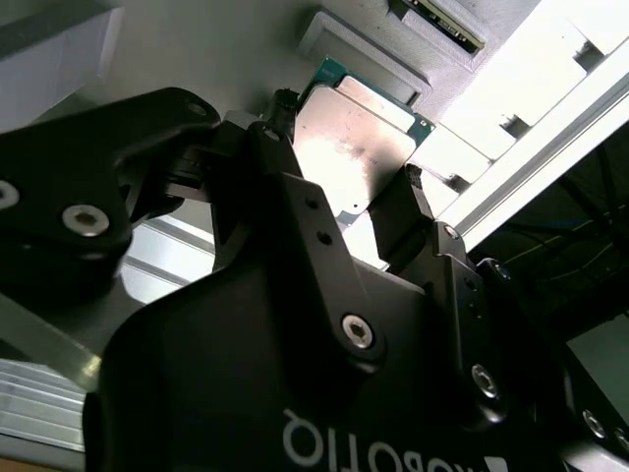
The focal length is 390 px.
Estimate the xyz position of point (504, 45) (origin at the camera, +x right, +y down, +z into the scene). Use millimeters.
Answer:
(85, -84, 171)

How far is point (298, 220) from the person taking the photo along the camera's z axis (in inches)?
3.32

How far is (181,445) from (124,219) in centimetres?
3.8

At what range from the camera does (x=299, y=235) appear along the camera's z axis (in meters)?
0.081

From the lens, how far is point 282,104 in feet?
0.451

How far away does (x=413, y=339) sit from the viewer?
0.086 m

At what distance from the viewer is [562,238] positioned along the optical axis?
119.2 centimetres

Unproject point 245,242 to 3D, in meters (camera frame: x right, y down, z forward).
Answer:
(-0.017, 0.002, 0.098)

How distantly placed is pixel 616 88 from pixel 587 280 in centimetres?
139.8

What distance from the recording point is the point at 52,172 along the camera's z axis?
0.067 meters

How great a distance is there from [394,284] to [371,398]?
3.5cm

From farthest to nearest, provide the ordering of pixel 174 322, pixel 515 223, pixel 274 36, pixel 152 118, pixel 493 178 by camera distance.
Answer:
pixel 515 223 → pixel 493 178 → pixel 274 36 → pixel 152 118 → pixel 174 322

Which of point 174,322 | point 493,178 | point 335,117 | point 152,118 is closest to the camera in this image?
point 174,322

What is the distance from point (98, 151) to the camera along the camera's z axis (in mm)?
76

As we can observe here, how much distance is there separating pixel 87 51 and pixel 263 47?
0.068 m

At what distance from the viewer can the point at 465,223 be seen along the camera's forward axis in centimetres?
23.3

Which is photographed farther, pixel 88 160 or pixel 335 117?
pixel 335 117

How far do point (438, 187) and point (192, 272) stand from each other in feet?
0.544

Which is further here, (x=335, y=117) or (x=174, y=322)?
(x=335, y=117)

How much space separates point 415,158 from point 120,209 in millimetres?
168

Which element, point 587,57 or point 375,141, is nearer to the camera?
point 375,141

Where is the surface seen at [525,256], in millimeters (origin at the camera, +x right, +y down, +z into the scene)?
(682, 69, 1240)

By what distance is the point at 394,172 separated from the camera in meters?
0.151
